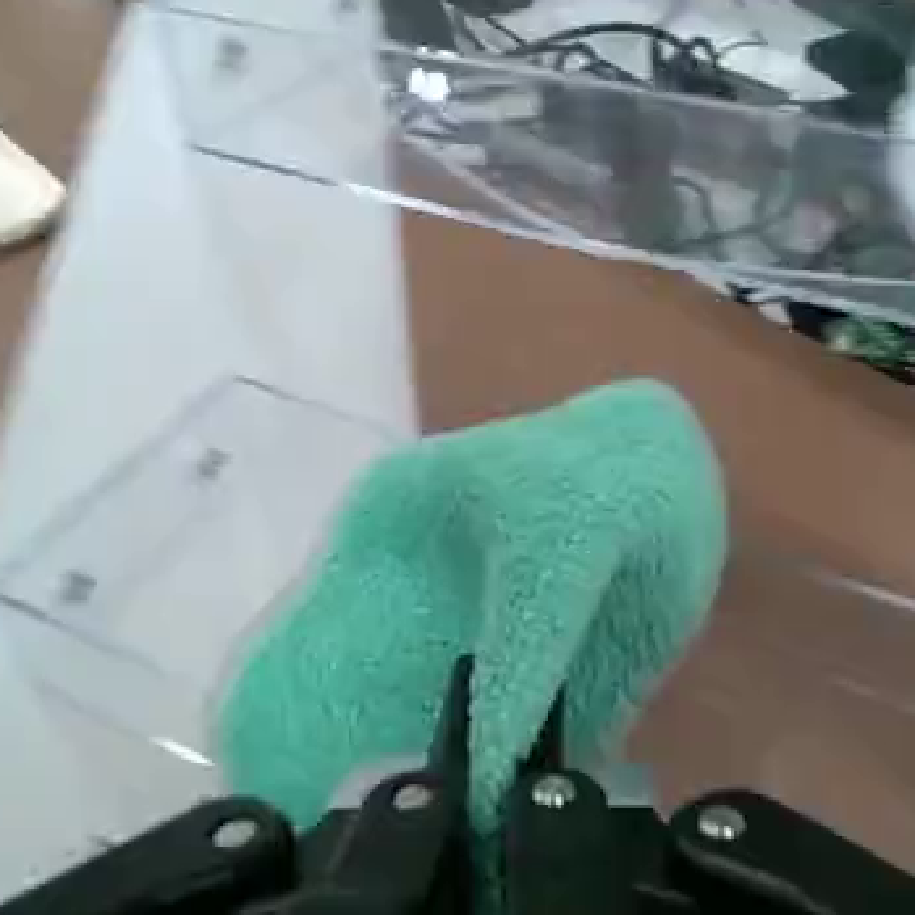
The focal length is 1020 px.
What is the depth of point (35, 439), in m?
0.202
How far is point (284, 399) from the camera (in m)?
0.272
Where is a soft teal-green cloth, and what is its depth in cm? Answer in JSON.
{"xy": [549, 546], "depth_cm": 14.4}
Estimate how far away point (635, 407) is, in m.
0.169
